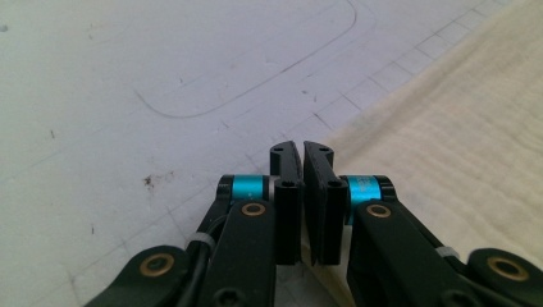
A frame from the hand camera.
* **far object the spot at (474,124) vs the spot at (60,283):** The spot at (474,124).
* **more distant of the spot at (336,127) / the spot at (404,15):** The spot at (404,15).
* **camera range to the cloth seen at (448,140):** 5.0 inches.
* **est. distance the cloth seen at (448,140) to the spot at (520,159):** 1.2 inches.
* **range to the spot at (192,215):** 4.4 inches.
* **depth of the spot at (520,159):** 4.8 inches.
